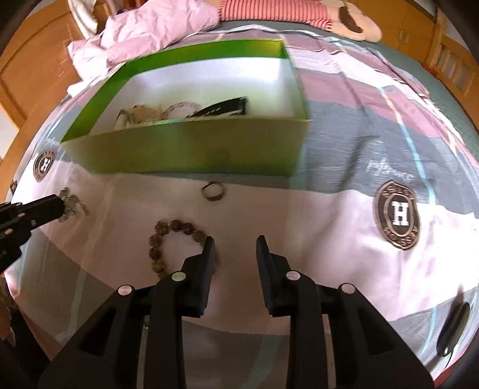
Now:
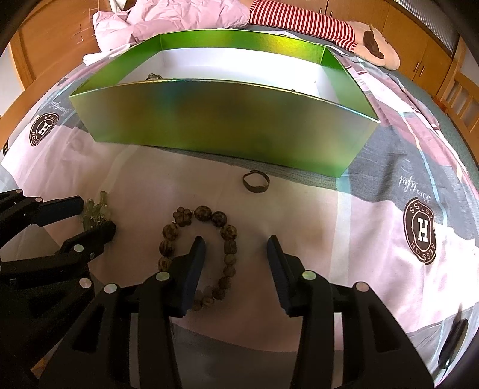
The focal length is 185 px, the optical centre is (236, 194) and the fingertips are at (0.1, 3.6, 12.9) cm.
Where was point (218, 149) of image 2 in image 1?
[183, 167]
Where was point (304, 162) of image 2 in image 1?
[257, 167]
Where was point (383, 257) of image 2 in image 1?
[343, 249]
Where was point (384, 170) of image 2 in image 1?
[349, 157]
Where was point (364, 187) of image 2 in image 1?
[322, 180]
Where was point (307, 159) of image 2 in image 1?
[259, 164]
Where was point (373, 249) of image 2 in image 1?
[330, 242]
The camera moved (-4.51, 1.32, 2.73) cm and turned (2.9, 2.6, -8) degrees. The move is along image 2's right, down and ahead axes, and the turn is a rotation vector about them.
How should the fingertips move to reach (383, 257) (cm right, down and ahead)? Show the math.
Match in image 1: (343, 249)
Lens distortion: too large to triangulate
Depth by eye ≈ 11.6 cm
Right of the camera ≈ 12.8 cm
Down from the camera ≈ 5.5 cm
Offset = (right, down, depth) - fingertips = (12.8, 5.5, 11.6) - (0.1, 3.6, 12.9) = (12.7, 1.9, -1.3) cm
Would the fingertips close on that exact spot? no
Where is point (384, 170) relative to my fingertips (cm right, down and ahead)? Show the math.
Match in image 1: (349, 157)
Lens distortion: too large to triangulate
Depth by eye ≈ 16.3 cm
Right of the camera ≈ 17.2 cm
Down from the camera ≈ -2.8 cm
Offset = (right, down, depth) - fingertips = (17.2, -2.8, 16.3) - (0.1, 3.6, 12.9) = (17.1, -6.4, 3.4) cm
Would the fingertips close on that exact spot? no
